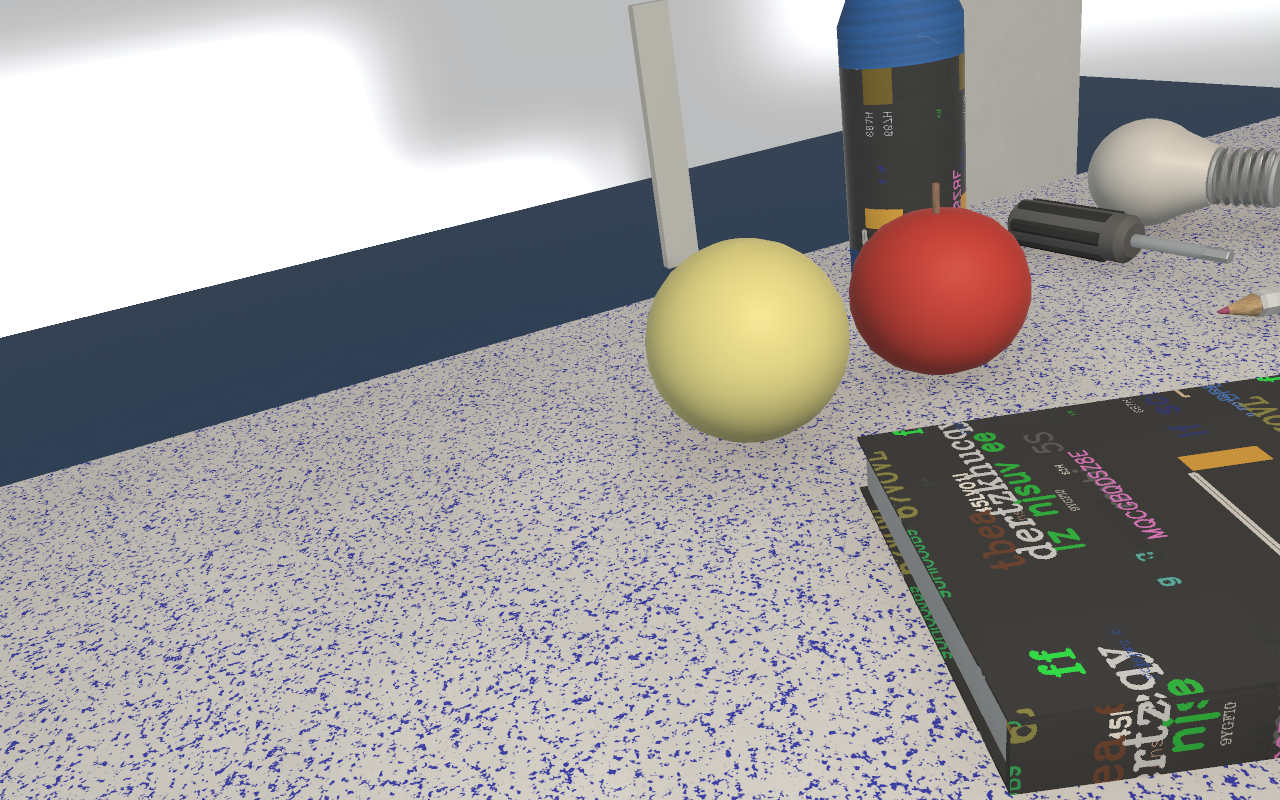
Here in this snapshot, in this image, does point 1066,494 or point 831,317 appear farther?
point 831,317

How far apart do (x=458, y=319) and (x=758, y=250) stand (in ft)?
10.562

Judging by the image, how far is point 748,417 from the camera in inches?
12.19

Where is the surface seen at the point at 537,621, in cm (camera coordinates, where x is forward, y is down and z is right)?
(26.5, 5.8, -2.7)

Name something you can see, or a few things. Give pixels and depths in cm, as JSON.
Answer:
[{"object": "screwdriver", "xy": [1095, 233], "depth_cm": 43.6}, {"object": "bulb", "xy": [1177, 172], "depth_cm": 44.9}]

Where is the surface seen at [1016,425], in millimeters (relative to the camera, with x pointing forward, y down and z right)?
(286, 7, 107)

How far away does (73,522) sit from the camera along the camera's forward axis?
1.174 feet

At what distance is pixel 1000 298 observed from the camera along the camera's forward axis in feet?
1.092

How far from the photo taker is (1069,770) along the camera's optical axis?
19.0 cm

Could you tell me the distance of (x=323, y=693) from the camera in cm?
25.0

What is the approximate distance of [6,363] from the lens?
3.753m

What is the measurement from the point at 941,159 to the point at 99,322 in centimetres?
433.6

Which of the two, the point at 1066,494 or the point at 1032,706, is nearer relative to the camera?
the point at 1032,706

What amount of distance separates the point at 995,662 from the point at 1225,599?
0.169 ft

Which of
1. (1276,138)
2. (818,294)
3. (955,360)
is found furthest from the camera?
(1276,138)

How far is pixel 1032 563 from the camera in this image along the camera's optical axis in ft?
0.746

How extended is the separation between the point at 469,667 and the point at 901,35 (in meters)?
0.303

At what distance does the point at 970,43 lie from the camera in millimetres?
1639
